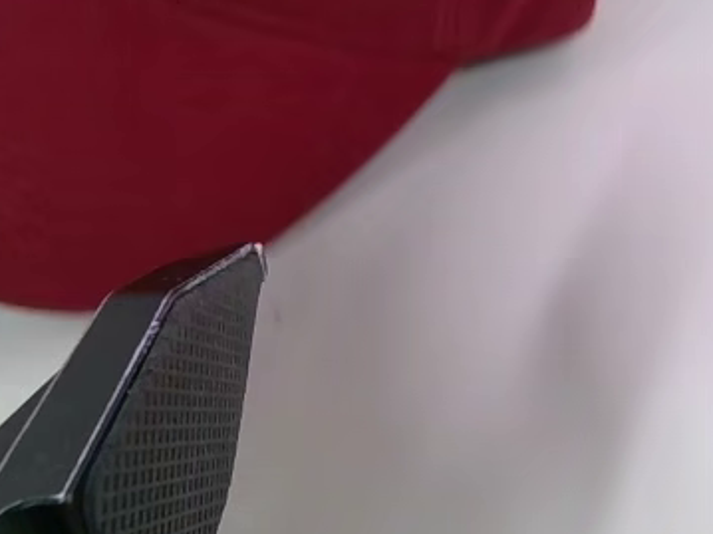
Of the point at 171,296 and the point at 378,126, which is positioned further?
the point at 378,126

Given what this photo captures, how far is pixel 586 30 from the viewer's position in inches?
8.88

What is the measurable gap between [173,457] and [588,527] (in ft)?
0.342

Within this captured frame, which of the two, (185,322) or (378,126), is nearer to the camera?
(185,322)

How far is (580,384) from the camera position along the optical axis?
16.7 centimetres

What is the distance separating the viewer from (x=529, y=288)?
17.8 centimetres

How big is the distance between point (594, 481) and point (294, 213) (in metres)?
0.084

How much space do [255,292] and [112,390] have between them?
3.5 cm

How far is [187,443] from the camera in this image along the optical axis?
0.077 meters

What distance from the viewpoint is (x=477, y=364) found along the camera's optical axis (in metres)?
0.167

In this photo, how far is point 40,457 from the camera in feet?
0.205

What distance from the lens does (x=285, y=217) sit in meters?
0.171

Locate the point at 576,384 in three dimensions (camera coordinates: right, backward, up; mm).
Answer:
(48, -167, -25)

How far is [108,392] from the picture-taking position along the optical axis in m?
0.067

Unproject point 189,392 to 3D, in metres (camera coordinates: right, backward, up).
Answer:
(-0.016, -0.078, -0.012)

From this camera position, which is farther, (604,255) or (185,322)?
(604,255)

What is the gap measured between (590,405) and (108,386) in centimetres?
12.1

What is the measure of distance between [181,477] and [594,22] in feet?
0.657

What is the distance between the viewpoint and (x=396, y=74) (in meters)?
0.185

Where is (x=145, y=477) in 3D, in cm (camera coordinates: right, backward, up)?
(-1.8, -6.9, -1.8)

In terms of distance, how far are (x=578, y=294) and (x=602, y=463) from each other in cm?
3.9
